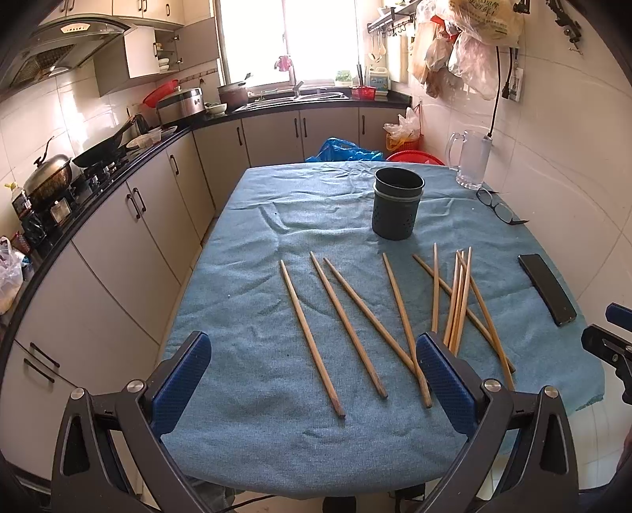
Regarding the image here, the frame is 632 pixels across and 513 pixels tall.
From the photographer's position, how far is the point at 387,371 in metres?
0.240

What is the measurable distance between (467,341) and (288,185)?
1.607ft

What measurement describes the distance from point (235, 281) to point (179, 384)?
0.278 meters

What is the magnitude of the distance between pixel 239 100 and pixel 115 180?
118.6 cm

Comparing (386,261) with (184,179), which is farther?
(184,179)

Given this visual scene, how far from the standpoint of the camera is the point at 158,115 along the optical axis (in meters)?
1.155

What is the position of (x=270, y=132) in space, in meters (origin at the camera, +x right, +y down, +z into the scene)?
(-0.275, -0.827, 1.360)

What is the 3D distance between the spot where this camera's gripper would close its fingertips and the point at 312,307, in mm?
181

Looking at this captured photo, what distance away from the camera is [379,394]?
22.1 centimetres

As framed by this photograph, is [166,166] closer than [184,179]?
Yes

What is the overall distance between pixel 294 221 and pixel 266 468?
0.393 meters

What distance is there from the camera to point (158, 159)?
97.2 cm

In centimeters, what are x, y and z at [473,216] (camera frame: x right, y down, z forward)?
(34.6, -10.1, 43.9)

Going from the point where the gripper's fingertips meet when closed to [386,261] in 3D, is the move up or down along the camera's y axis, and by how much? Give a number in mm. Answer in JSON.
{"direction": "up", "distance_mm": 38}

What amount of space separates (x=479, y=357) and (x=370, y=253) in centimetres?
22.7

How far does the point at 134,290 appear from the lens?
83.4 cm

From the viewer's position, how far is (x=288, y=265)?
0.365 metres

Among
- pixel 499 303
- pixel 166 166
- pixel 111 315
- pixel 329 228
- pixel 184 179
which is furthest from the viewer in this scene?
pixel 184 179

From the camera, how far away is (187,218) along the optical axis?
1.336 metres

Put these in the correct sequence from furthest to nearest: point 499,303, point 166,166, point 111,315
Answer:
point 166,166
point 111,315
point 499,303

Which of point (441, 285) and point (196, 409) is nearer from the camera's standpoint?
point (196, 409)

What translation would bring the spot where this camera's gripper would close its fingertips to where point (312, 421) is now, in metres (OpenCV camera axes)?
(-0.002, 0.122, 0.074)

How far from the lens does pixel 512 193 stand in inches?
22.13

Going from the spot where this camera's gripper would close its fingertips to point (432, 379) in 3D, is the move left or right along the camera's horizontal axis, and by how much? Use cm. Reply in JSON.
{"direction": "right", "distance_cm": 5.3}

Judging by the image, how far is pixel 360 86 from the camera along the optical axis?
54.70 inches

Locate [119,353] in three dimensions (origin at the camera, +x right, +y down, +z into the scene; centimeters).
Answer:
(-76.0, 35.1, 66.9)

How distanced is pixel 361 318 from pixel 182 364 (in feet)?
0.789
